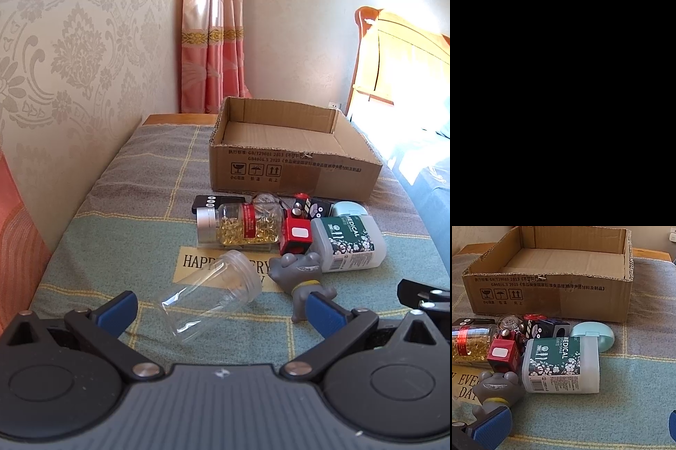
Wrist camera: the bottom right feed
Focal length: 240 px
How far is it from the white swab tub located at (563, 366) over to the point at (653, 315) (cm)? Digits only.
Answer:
20.0
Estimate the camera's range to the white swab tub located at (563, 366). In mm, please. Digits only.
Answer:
256
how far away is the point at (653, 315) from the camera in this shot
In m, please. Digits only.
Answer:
0.377
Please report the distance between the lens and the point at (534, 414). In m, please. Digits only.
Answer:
0.261
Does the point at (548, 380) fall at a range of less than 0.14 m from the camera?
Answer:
no
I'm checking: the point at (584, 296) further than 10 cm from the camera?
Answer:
yes
